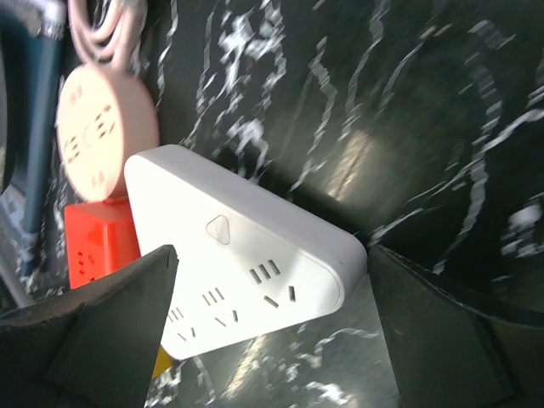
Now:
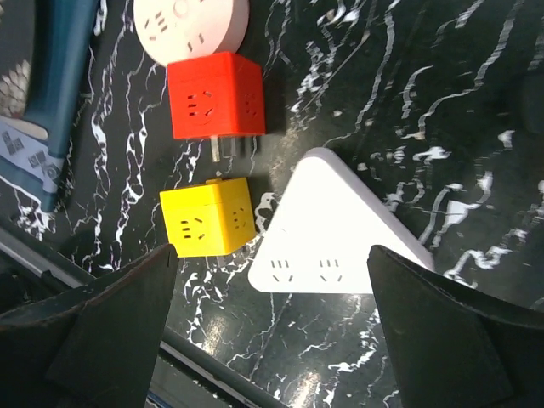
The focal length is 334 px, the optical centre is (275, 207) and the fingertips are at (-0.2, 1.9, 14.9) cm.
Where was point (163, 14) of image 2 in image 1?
[76, 140]
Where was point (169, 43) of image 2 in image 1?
[80, 172]
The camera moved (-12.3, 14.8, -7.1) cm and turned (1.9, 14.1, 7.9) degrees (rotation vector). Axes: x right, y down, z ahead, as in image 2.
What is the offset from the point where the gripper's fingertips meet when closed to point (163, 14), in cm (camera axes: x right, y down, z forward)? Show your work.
Match in image 1: (76, 140)
Lens distortion: small
Corrected for the turn = (76, 140) rotated by (-1.9, -14.1, -7.9) degrees = (-65, 179)
Disparity in x = -65 − 163 = -228 px
Pixels from centre = -65 − 275 = -340 px
Depth = (focal length × move right − pixels from centre × move ahead) ÷ disparity = (334 × (-12.3) − (-340) × (-7.1)) ÷ (-228) = (-4108.2 − 2414) ÷ (-228) = -6522.2 ÷ (-228) = 28.6 cm
Right of the camera ≈ -9.7 cm
Down from the camera ≈ -16.7 cm
Offset = (right, down, depth) − fingertips = (-9.7, -16.7, 28.6) − (-0.2, 1.9, 14.9) = (-9.5, -18.6, 13.7) cm
Between the fingers? no
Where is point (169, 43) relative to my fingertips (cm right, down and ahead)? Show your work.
Match in image 1: (80, 172)
Lens distortion: small
Corrected for the turn = (80, 172) rotated by (-1.9, -14.1, -7.9) degrees = (-54, 216)
Disparity in x = -54 − 169 = -223 px
Pixels from centre = -54 − 275 = -329 px
Depth = (focal length × move right − pixels from centre × move ahead) ÷ disparity = (334 × (-12.3) − (-329) × (-7.1)) ÷ (-223) = (-4108.2 − 2335.9) ÷ (-223) = -6444.1 ÷ (-223) = 28.9 cm
Right of the camera ≈ -9.3 cm
Down from the camera ≈ -14.3 cm
Offset = (right, down, depth) − fingertips = (-9.3, -14.3, 28.9) − (-0.2, 1.9, 14.9) = (-9.1, -16.2, 14.0) cm
Between the fingers? no
